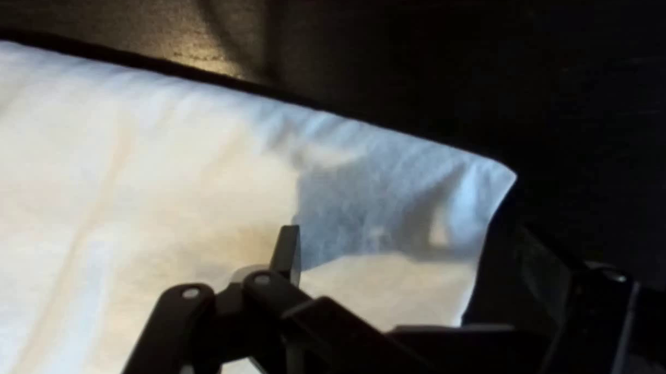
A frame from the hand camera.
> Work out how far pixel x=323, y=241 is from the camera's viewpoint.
Depth: 0.164 m.
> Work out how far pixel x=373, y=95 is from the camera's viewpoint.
Depth: 0.154 m.
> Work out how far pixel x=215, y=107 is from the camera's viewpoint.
Depth: 0.157 m.
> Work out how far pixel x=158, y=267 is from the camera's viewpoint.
Depth: 0.175 m.
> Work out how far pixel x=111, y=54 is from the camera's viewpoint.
Depth: 0.157 m.
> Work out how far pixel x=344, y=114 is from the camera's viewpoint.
Depth: 0.157 m.
